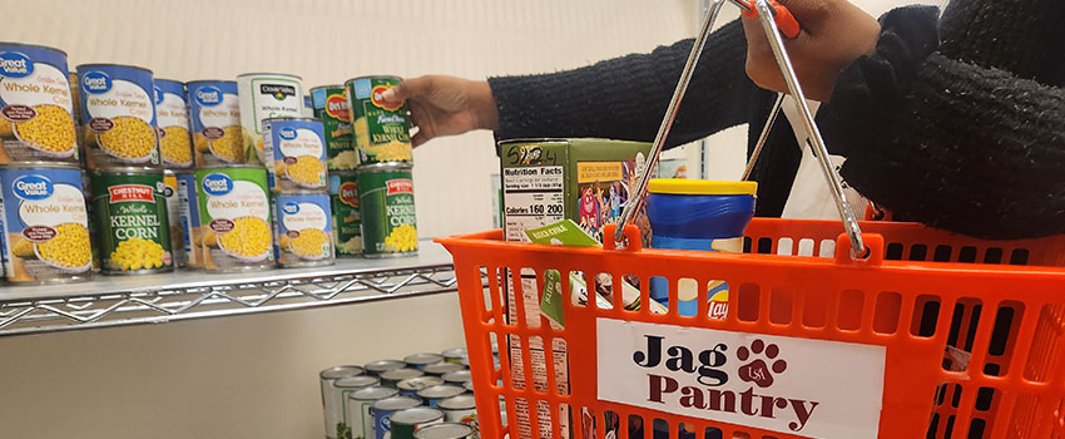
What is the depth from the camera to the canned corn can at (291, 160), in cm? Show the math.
Opposite edges: (295, 118), (295, 193)
Real size across the line of sight ≈ 10.4 cm
Apparent size = 193 - 118 = 75 px
Focal length ≈ 540 px
Distance from the camera = focal length · real size / apparent size = 540 · 10.4 / 75 = 74.9 cm
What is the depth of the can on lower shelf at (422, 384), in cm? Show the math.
Opposite edges: (398, 390), (443, 381)
Real size across the line of sight ≈ 7.7 cm
Apparent size = √((443 - 398)² + (390 - 381)²) = 46 px
Distance from the camera = focal length · real size / apparent size = 540 · 7.7 / 46 = 90.4 cm
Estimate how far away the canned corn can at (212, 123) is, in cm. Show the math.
Opposite edges: (209, 80), (222, 166)
Real size across the line of sight ≈ 12.9 cm
Apparent size = √((222 - 209)² + (166 - 80)²) = 87 px
Distance from the camera = focal length · real size / apparent size = 540 · 12.9 / 87 = 80.1 cm
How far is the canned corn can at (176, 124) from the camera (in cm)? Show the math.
Opposite edges: (168, 79), (178, 169)
Real size across the line of sight ≈ 13.2 cm
Apparent size = √((178 - 168)² + (169 - 79)²) = 91 px
Distance from the camera = focal length · real size / apparent size = 540 · 13.2 / 91 = 78.3 cm
